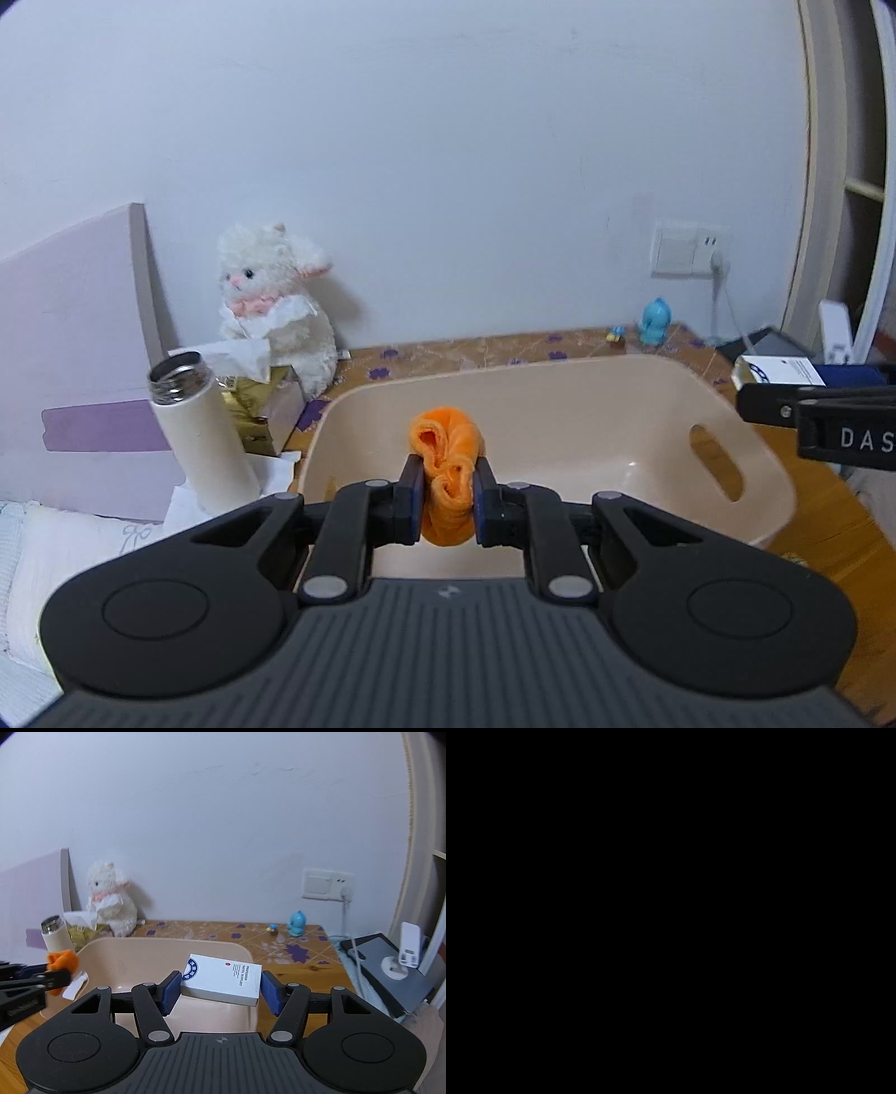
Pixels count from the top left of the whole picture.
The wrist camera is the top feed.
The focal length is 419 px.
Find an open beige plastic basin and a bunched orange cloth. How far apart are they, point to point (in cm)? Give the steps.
Open beige plastic basin: at (673, 392), depth ≈ 32.5 cm
Bunched orange cloth: at (449, 448), depth ≈ 14.5 cm
Gap in the image plane ≈ 19.2 cm
Depth gap = 32.5 − 14.5 = 18.0 cm
Distance = √(gap in the image plane² + depth gap²) = √(19.2² + 18.0²) = 26.3 cm
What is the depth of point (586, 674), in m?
0.041
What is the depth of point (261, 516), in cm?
8.8
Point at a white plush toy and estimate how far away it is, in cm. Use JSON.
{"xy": [281, 302], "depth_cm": 46.6}
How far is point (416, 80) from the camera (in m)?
0.450
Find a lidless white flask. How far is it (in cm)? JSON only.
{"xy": [203, 431], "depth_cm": 29.6}
